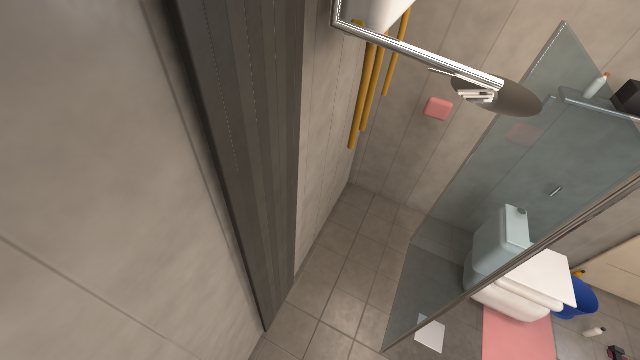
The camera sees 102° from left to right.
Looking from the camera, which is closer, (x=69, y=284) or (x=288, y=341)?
(x=69, y=284)

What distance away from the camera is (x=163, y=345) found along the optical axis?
2.520 ft

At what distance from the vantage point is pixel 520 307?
2.02m

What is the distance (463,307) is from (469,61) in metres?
1.97

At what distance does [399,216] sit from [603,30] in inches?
78.04

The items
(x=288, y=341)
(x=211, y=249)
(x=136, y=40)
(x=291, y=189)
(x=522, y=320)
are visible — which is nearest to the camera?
(x=136, y=40)

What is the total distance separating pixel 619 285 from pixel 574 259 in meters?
0.39

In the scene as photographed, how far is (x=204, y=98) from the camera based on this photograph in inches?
19.01

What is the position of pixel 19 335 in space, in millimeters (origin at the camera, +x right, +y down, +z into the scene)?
(-452, 234, 391)

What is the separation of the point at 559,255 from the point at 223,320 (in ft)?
8.15

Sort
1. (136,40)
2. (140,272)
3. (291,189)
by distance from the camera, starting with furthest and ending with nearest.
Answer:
(291,189)
(140,272)
(136,40)

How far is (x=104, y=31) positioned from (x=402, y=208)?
2880 millimetres

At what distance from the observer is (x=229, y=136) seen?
59.5cm

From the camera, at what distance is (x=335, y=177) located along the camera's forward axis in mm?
2283

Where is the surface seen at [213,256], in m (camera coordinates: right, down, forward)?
(-0.344, 0.247, 0.838)

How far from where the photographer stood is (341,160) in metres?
2.23

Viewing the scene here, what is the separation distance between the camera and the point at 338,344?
6.477ft

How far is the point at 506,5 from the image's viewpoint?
1518 millimetres

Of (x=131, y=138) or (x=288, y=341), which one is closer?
(x=131, y=138)

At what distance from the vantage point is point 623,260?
217.3 centimetres

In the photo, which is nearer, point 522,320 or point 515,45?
point 515,45

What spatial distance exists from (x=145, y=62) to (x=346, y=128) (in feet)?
5.26

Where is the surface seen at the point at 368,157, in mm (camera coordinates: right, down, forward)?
(507, -235, 2717)
